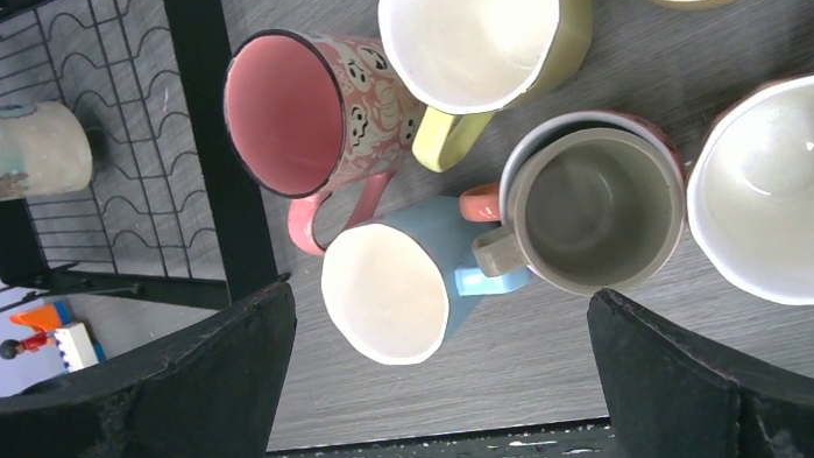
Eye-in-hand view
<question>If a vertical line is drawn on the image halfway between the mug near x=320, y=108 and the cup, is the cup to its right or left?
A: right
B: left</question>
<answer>A</answer>
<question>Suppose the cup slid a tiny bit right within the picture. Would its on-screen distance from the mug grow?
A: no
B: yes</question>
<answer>B</answer>
